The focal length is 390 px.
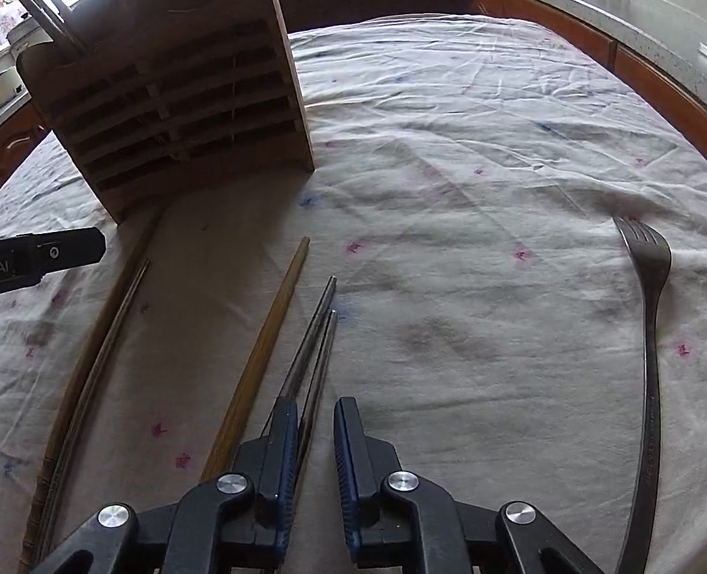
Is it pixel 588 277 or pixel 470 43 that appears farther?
pixel 470 43

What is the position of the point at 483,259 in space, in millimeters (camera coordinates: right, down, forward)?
(57, -12, 164)

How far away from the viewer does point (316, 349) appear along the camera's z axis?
0.480 feet

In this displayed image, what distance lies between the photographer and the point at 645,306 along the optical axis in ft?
0.439

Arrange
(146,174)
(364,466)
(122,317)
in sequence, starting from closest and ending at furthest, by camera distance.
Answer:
(364,466), (122,317), (146,174)

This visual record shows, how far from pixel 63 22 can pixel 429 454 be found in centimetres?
31.5

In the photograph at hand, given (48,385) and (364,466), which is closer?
(364,466)

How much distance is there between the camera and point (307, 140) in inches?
8.37

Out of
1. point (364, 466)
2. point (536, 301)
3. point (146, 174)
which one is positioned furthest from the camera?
point (146, 174)

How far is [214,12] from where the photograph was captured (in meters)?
0.145

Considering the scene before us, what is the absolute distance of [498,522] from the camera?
0.219 ft

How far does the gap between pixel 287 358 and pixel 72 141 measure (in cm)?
18.6

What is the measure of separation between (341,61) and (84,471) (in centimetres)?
39.9

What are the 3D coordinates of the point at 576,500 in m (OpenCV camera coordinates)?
(0.074, 0.066, 0.096)

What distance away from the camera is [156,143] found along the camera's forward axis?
0.194 m

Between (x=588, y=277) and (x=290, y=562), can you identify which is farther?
(x=588, y=277)

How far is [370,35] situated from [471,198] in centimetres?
34.5

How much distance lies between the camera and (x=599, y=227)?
0.549 feet

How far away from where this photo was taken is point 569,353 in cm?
13.0

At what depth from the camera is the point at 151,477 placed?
0.385 feet

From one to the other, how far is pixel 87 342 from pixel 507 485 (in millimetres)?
193

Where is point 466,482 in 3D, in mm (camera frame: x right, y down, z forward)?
(37, 60, 107)

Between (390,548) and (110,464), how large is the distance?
120mm
